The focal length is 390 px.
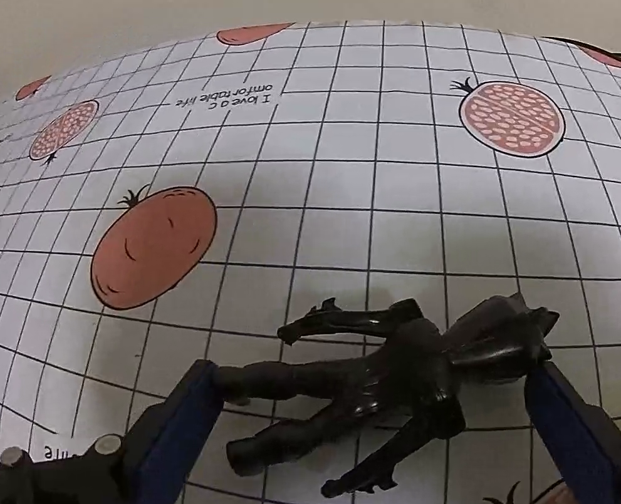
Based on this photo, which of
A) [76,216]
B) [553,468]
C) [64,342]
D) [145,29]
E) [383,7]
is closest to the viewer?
[553,468]

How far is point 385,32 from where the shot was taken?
0.245 metres

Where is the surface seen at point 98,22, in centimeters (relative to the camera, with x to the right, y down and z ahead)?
(-26.1, -26.4, 34.2)

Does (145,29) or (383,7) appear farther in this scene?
(145,29)

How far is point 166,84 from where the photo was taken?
0.821 ft

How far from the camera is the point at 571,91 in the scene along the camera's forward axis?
0.189 metres

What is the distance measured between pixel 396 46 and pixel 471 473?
251 mm

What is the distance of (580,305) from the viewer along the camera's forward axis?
12.1 cm

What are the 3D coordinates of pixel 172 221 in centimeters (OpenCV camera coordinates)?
(-6.6, -1.5, 17.5)

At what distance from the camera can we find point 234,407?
0.125 meters

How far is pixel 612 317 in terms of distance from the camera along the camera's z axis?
115 mm

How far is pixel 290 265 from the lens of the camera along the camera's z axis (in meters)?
0.151

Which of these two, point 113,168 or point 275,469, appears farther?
point 113,168

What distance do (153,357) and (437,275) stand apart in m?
0.115

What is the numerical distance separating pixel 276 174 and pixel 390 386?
116 millimetres

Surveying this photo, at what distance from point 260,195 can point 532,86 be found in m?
0.178

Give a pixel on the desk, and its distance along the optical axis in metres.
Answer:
[374, 179], 0.169 metres

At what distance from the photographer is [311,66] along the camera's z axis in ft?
0.754
